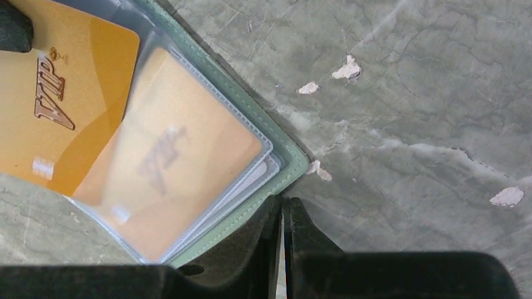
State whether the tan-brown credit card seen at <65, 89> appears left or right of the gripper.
Going by the photo, left.
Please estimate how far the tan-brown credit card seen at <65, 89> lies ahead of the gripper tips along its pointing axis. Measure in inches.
About 0.8 in along the axis.
